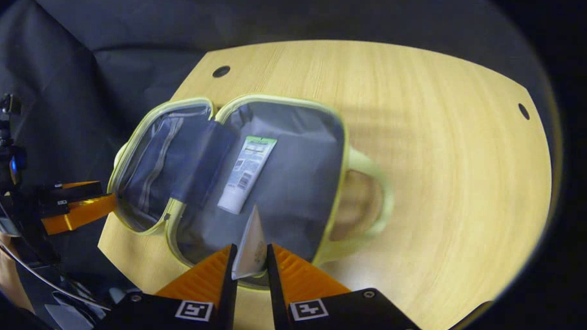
Of the surface at x=71, y=124 and the case handle seen at x=387, y=200, which one is farther from the camera?
A. the surface at x=71, y=124 B. the case handle seen at x=387, y=200
A.
If you measured from the camera, would the surface at x=331, y=61 or the pale-green suitcase seen at x=343, y=147 be closer?
A. the surface at x=331, y=61 B. the pale-green suitcase seen at x=343, y=147
B.
I'm trying to tell which is farther from the camera, the surface at x=304, y=306 or the surface at x=190, y=219.
A. the surface at x=190, y=219 B. the surface at x=304, y=306
A.
